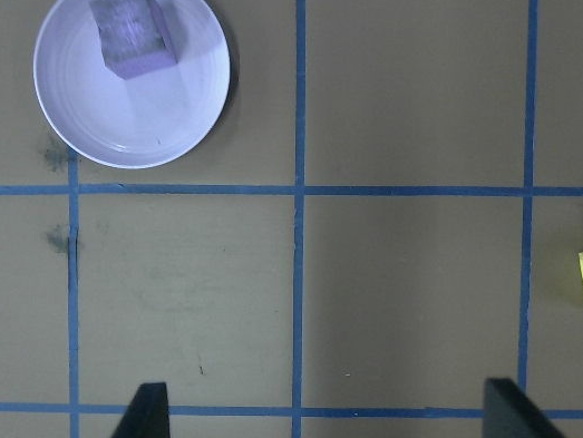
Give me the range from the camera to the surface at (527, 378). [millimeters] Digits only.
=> 558
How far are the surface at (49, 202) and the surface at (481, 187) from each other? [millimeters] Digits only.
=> 459
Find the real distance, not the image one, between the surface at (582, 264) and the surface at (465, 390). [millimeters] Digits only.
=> 181
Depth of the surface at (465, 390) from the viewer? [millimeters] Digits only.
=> 559
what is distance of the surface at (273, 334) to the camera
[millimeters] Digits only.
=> 556
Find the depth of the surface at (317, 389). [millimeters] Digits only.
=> 559
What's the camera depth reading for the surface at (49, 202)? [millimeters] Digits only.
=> 547
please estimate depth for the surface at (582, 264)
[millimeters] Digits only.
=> 545
